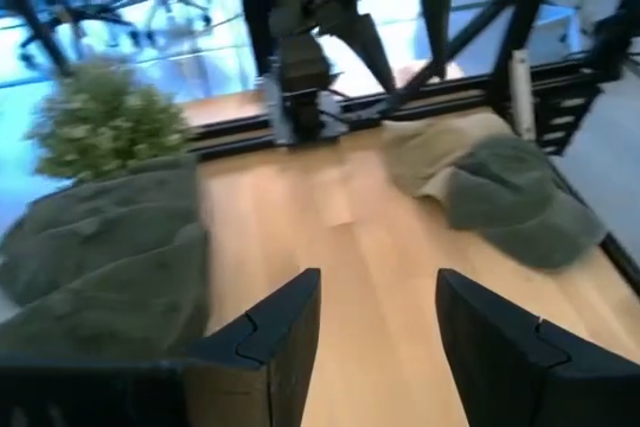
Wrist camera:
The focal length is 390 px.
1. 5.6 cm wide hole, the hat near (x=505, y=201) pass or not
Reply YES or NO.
NO.
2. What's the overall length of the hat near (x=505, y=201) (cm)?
20.4
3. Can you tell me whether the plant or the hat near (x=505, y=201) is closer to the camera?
plant
